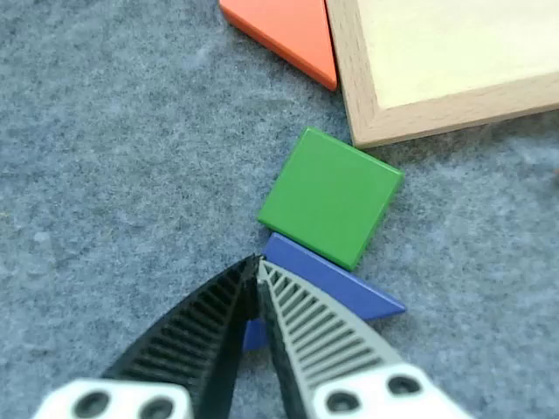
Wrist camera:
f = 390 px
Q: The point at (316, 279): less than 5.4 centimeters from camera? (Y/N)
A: N
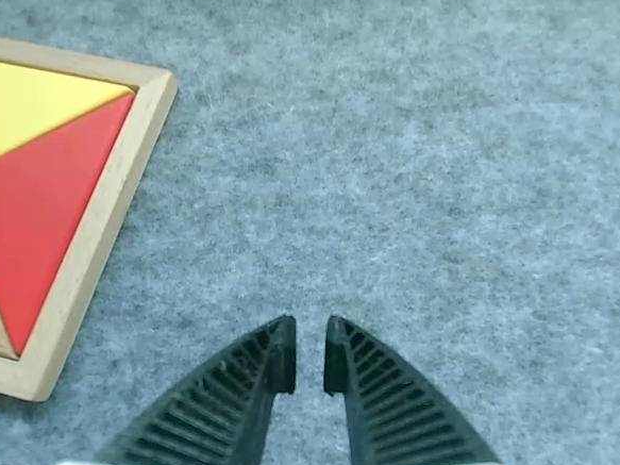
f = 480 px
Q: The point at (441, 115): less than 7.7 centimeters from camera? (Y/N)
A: N
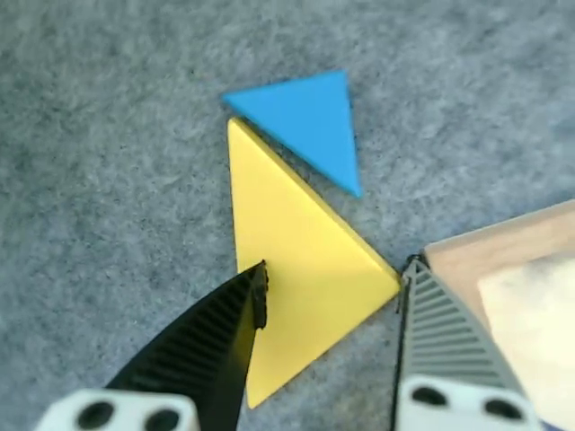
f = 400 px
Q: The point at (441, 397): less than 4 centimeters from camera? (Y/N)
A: N
